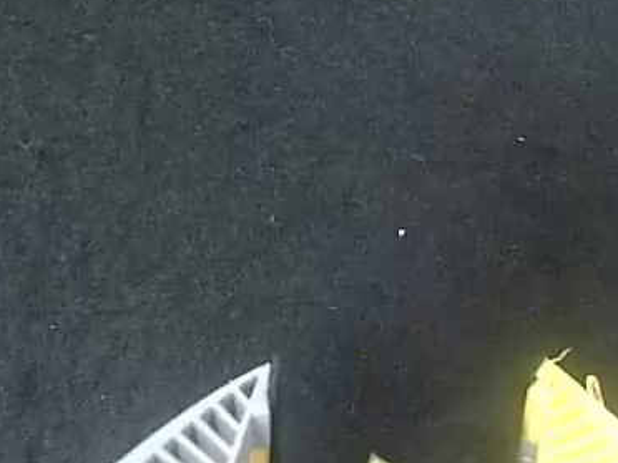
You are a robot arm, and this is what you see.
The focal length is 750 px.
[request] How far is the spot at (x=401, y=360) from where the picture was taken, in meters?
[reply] about 0.191 m
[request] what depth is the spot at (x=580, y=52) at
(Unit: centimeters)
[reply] about 24.0 cm
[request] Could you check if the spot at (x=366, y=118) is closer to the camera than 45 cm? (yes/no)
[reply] yes
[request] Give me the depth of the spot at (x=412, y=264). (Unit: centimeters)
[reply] about 20.3 cm
